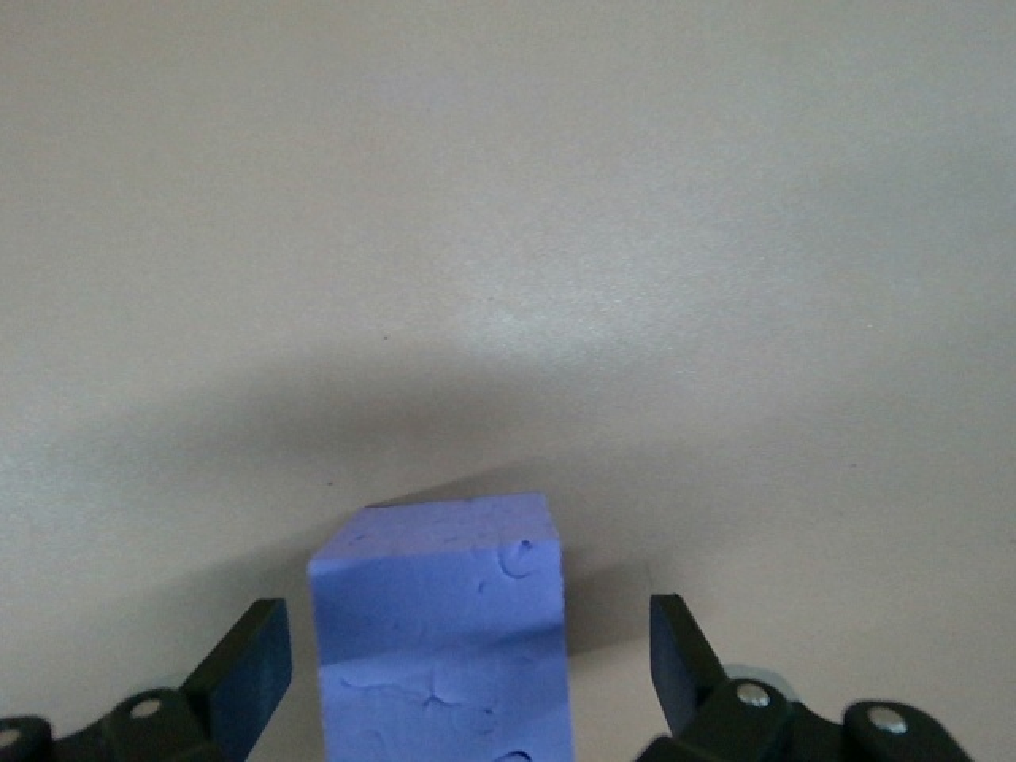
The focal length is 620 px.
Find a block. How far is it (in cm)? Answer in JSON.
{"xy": [438, 596], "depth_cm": 15.6}
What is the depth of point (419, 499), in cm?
20.8
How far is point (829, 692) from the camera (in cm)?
21.7
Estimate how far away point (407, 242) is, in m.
0.206
